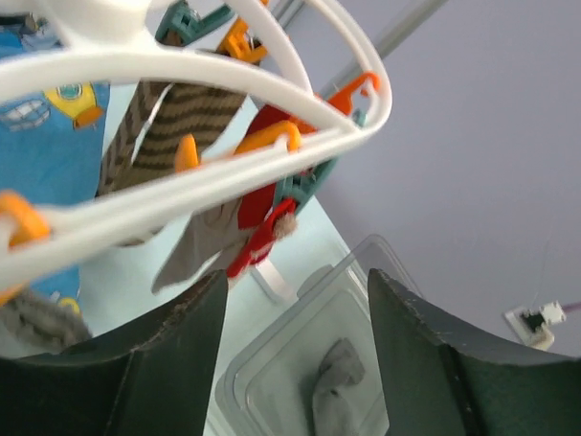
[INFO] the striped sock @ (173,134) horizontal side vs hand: left
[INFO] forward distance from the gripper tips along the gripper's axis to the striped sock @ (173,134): 0.16 meters
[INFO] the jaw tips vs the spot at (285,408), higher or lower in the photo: higher
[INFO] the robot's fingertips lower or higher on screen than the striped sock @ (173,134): lower
